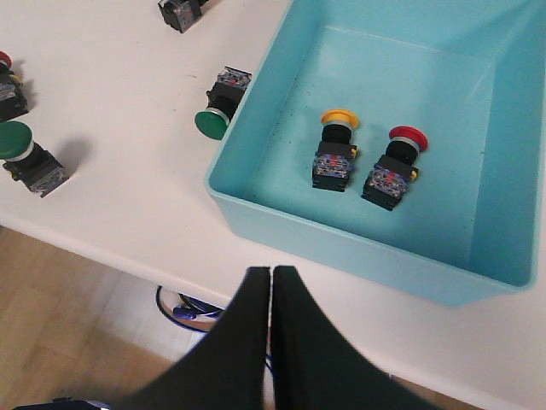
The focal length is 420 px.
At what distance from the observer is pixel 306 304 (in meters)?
0.091

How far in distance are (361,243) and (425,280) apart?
0.069 metres

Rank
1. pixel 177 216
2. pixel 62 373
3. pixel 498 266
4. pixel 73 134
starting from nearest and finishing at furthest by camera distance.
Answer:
pixel 498 266, pixel 177 216, pixel 73 134, pixel 62 373

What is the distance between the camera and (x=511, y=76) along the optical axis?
0.430m

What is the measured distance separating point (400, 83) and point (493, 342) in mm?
280

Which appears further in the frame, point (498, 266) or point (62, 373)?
point (62, 373)

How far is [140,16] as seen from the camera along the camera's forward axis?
533 millimetres

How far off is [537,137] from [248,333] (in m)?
0.340

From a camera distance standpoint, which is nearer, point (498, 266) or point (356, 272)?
point (498, 266)

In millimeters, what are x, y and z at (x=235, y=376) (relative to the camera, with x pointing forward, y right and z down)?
(64, -5, 28)

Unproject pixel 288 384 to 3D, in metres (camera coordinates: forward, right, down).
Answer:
(0.067, 0.003, 0.030)

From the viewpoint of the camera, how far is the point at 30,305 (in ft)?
3.716

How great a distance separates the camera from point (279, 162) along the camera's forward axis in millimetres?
432

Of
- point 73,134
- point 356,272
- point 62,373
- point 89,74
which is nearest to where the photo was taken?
point 356,272

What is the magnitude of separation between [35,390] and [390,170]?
1.063 metres

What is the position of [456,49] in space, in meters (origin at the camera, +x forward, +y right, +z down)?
(0.491, 0.216, -0.168)

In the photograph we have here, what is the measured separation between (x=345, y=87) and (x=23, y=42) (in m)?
0.391

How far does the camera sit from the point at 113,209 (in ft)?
1.353

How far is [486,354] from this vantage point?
0.353 meters

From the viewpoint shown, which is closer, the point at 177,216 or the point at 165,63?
the point at 177,216

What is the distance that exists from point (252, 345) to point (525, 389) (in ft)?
1.191

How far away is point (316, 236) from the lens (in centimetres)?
31.4

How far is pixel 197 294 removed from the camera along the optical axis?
38.2 centimetres
